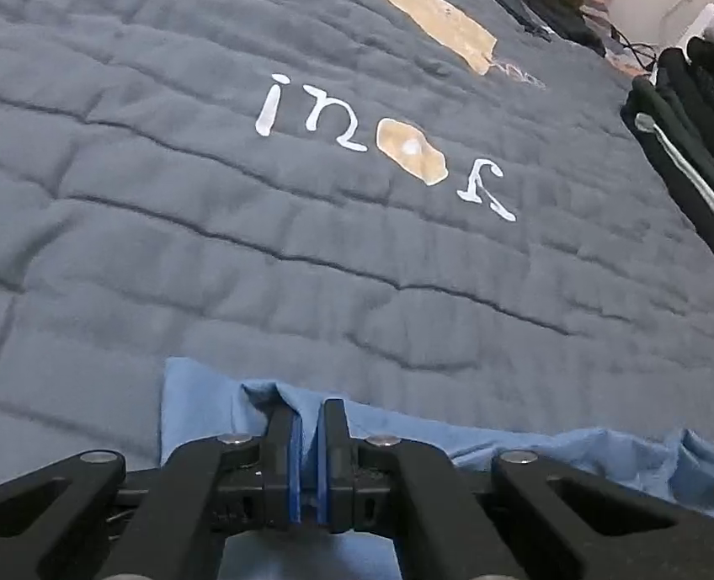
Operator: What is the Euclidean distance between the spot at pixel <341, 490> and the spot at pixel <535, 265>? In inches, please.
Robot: About 12.9 inches, straight-line.
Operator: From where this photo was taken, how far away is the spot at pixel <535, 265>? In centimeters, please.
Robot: That's 40.8 centimeters.
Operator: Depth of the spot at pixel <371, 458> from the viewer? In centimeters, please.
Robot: I'd estimate 11.6 centimeters.
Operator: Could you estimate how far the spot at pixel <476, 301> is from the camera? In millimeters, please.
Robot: The camera is 346 millimeters from the spot at pixel <476, 301>.
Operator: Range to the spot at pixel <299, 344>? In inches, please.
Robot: The depth is 10.0 inches.
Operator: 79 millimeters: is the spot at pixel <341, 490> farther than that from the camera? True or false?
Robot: True.
